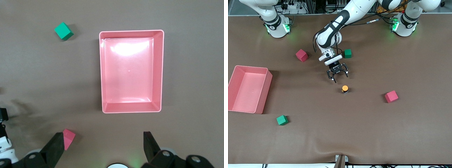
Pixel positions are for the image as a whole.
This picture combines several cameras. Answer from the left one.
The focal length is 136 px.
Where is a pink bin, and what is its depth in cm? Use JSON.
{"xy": [132, 71], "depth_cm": 62.3}
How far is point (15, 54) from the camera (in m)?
0.615
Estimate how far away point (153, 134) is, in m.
0.683
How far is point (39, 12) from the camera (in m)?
0.578
